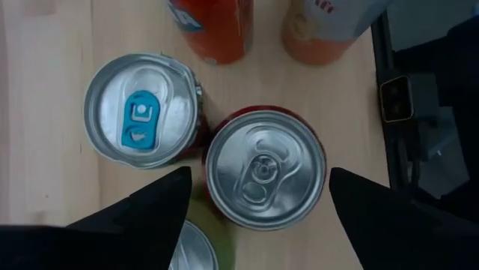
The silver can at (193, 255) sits 11.3cm from the camera.
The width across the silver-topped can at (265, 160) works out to 5.6cm.
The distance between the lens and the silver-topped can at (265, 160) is 11.4cm.
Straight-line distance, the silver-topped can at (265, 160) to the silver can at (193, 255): 5.6cm.
